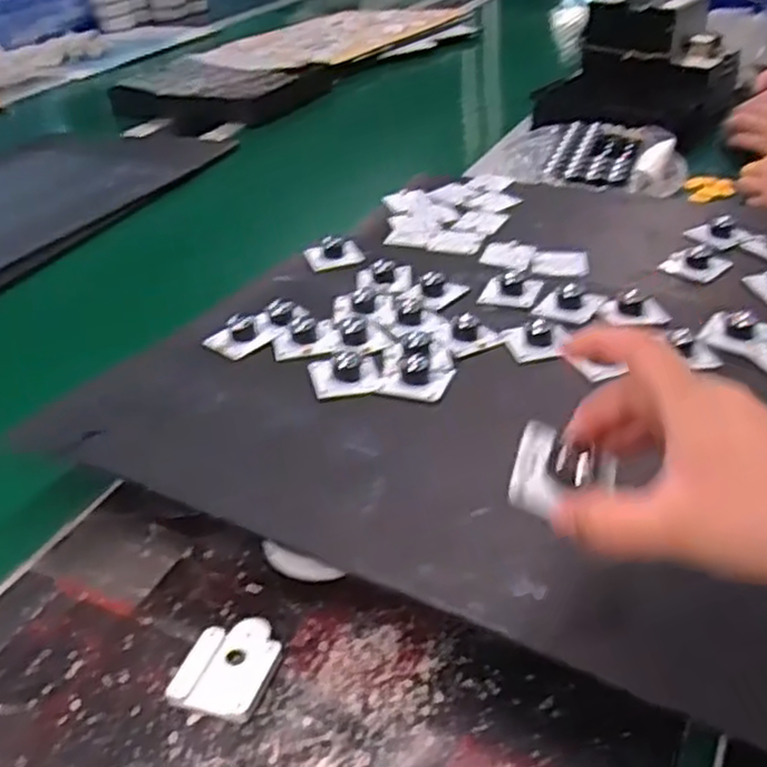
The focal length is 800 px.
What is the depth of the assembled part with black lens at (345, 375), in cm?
53.3
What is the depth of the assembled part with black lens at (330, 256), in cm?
70.6
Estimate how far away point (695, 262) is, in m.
0.659
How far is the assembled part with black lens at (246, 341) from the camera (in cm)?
58.2
